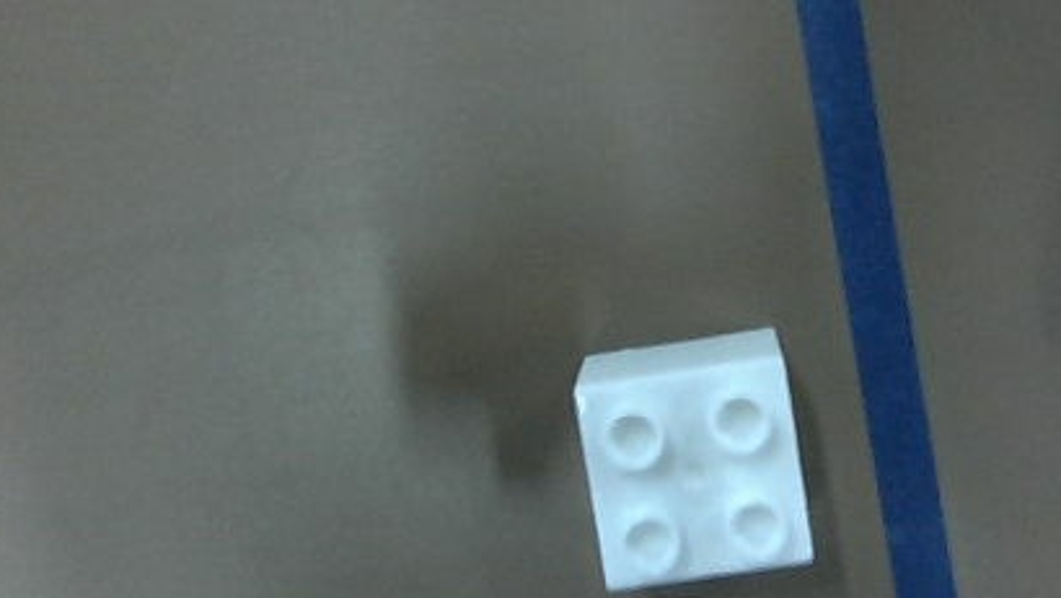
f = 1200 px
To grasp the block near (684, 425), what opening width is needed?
3.2 centimetres
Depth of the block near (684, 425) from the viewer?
18.0 centimetres
